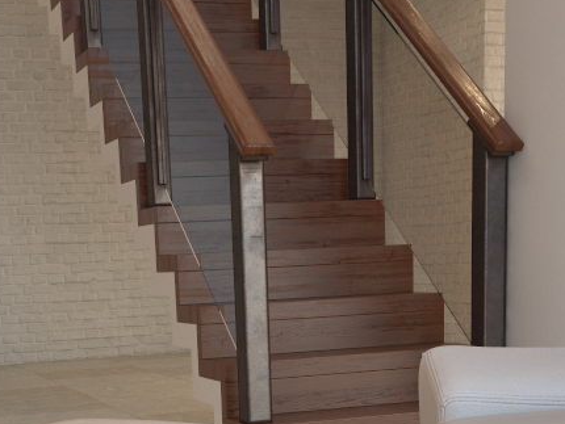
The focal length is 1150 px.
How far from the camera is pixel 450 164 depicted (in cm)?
445

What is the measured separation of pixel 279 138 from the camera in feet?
17.8

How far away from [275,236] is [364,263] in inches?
15.6

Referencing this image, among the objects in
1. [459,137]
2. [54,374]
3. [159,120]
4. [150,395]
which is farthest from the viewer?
[54,374]

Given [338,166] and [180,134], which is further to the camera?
[338,166]

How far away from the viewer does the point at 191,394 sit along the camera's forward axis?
6.21m

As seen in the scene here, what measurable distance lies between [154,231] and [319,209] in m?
0.71

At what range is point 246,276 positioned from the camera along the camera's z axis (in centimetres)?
381

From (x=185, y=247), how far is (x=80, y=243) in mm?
4534

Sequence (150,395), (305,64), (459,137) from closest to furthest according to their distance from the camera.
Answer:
(459,137)
(305,64)
(150,395)

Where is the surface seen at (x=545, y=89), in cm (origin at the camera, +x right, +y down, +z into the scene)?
(84, -37, 400)

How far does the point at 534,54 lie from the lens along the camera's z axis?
13.4 feet

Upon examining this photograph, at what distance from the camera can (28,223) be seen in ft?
29.4

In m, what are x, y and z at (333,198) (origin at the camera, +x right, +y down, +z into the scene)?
(0.22, -0.05, 5.25)

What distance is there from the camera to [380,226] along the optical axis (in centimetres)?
505

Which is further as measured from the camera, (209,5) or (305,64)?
(209,5)

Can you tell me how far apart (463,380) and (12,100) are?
7451 millimetres

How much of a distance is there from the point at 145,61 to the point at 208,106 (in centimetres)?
69

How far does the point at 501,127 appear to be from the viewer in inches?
163

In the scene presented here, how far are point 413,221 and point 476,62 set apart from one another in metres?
4.28

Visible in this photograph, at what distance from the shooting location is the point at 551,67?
13.1 ft

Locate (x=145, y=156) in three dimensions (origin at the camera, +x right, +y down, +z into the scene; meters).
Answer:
(-0.60, -0.23, 5.20)

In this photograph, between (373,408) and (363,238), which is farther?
(363,238)
